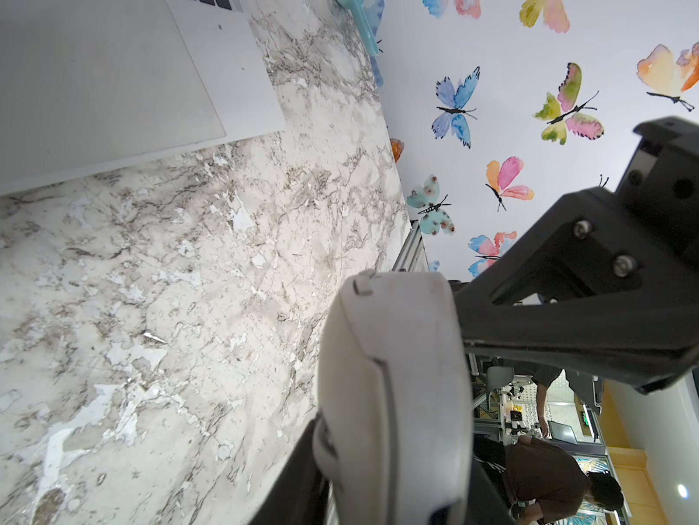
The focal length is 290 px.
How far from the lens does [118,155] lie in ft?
0.602

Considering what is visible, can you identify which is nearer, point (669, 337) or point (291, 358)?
point (669, 337)

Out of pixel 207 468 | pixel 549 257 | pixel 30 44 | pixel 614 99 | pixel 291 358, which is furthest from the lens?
pixel 614 99

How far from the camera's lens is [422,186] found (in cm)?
73.2

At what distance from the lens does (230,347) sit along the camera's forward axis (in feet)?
0.791

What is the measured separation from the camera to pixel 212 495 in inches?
8.50

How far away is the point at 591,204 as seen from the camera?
10.4 cm

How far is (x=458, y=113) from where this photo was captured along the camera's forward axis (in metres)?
0.627

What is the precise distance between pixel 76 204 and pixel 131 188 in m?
0.030

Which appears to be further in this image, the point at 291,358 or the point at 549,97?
the point at 549,97

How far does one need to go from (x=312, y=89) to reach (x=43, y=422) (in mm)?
379

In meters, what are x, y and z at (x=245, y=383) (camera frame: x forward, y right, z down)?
(0.251, -0.084, 0.094)

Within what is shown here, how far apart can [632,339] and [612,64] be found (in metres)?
0.671

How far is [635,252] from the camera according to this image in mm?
89

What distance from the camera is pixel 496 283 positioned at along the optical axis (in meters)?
0.102

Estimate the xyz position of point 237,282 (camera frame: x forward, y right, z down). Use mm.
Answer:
(254, -91, 16)

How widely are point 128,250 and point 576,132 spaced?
0.732 meters
